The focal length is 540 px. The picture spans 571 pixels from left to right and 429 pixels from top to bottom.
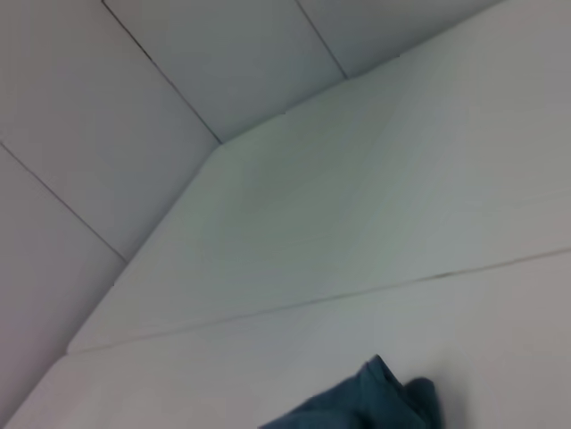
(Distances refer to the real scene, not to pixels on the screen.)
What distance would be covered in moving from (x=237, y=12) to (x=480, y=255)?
76.5 cm

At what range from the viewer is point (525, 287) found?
391 mm

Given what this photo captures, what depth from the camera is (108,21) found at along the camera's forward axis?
3.735 feet

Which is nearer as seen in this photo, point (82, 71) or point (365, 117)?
point (365, 117)

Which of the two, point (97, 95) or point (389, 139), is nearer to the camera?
point (389, 139)

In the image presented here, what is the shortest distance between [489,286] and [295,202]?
1.259ft

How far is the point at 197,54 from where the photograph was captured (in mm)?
1136

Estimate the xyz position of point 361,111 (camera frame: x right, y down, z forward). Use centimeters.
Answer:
(11.4, -16.9, 86.7)

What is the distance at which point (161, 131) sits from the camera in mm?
1193

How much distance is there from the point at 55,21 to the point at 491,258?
0.967 meters

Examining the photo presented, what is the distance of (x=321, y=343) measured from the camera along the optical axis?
48.9 centimetres

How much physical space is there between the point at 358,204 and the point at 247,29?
1.836 ft

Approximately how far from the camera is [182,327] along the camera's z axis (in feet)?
2.289

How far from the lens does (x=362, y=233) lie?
584mm

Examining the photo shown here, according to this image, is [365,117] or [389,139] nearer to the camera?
[389,139]

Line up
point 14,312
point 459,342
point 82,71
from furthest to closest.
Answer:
point 82,71
point 14,312
point 459,342

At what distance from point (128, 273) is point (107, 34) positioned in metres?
0.504

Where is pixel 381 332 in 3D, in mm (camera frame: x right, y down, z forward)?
(75, 96, 451)

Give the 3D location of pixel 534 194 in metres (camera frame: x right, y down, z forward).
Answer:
(0.206, -0.019, 0.460)

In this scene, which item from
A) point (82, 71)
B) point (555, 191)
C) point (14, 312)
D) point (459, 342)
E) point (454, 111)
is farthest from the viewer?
point (82, 71)

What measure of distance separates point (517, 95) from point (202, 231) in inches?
21.20

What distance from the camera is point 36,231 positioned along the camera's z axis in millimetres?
964

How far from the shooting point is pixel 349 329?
48.0cm
